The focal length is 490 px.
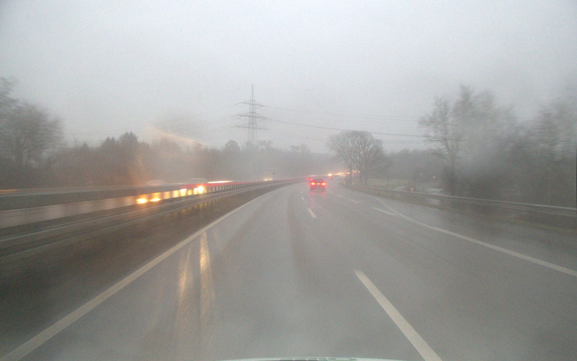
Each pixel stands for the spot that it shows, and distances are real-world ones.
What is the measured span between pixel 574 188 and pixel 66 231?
2675 cm

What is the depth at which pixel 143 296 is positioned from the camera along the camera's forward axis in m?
6.22

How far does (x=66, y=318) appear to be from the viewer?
17.3 ft

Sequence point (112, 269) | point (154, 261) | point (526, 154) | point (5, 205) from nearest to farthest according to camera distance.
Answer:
point (5, 205) < point (112, 269) < point (154, 261) < point (526, 154)

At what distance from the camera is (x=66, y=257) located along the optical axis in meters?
9.51

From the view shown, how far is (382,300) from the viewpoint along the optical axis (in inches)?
245

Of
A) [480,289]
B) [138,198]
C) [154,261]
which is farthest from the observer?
[138,198]

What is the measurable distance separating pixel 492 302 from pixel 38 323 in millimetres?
5375

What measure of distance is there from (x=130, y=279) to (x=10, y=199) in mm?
1989

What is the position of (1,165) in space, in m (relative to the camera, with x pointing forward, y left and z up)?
(35.61, 21.43, 0.85)

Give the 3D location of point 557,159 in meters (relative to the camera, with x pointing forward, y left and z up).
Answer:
(27.45, -14.92, 0.97)

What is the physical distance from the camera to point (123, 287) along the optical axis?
685cm

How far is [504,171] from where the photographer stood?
30943 millimetres

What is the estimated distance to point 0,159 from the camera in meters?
36.0

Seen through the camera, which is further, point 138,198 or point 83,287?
point 138,198

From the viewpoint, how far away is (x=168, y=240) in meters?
11.4

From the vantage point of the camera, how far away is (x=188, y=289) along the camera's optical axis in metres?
6.80

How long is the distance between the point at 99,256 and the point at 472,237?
9.72 metres

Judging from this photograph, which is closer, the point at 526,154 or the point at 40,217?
the point at 40,217

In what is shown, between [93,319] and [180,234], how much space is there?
7.47 meters

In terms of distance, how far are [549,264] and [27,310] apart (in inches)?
348

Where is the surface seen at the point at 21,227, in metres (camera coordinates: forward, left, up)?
(7.84, 4.39, -0.77)

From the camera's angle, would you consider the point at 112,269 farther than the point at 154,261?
No
